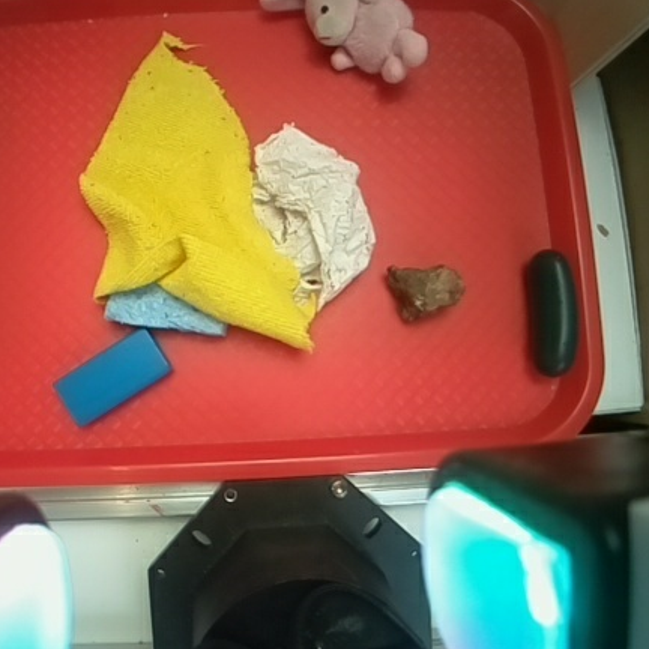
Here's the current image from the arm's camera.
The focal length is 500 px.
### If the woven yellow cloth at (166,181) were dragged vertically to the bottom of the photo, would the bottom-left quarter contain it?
yes

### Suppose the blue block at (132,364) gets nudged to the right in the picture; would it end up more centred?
yes

